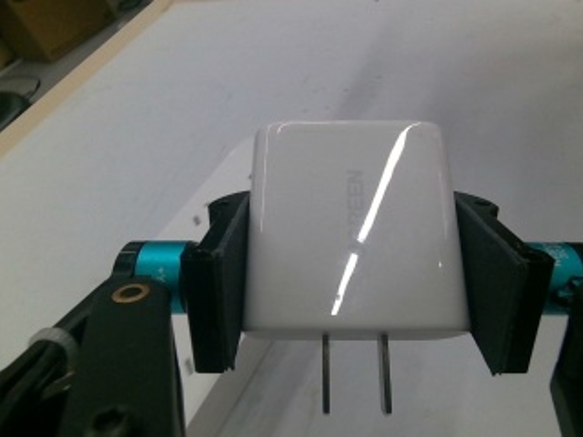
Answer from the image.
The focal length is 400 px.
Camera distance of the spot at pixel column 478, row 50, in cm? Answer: 34.4
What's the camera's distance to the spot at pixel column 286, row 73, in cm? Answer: 38.5
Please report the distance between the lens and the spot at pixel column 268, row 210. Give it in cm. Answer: 10.1
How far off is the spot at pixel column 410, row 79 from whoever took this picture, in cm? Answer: 33.6
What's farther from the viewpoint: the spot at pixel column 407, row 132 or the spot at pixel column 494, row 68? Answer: spot at pixel column 494, row 68
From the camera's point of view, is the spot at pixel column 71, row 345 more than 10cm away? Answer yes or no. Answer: No.
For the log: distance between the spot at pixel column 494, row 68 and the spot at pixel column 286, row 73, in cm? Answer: 18.7
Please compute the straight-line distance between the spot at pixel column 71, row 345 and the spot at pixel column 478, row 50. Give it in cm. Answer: 38.3
